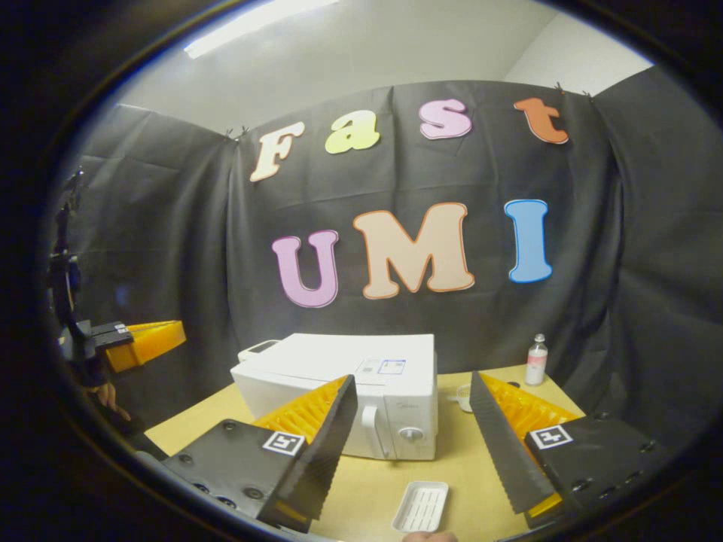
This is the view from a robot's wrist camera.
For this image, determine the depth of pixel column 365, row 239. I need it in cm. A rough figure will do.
82
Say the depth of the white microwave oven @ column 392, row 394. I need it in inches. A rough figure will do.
13
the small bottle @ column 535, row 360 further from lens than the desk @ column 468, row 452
yes
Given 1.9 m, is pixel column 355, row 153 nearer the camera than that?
yes
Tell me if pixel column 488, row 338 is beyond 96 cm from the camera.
no
